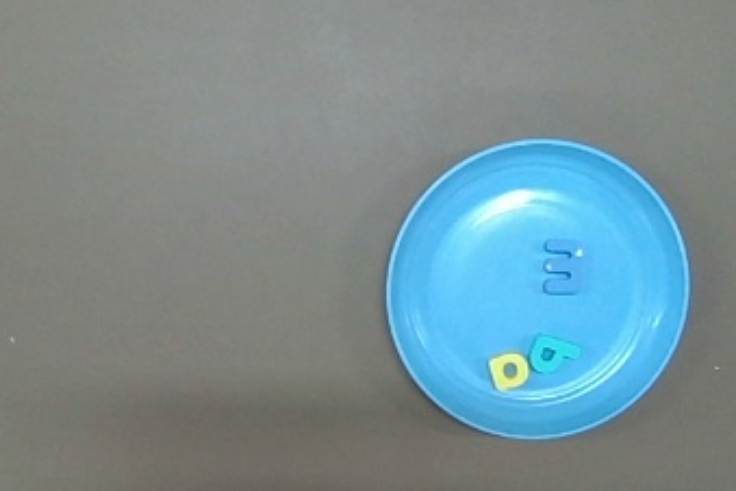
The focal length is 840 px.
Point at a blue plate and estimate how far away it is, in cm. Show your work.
Pixel: (537, 287)
Opposite edges: (387, 288), (687, 288)
Apparent size = 687 − 387 = 300 px
True size ≈ 19.6 cm
Depth = focal length × true size ÷ apparent size = 840 × 19.6 ÷ 300 = 54.9 cm
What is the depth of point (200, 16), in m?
0.56
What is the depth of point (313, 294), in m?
0.58
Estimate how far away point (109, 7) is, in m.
0.56
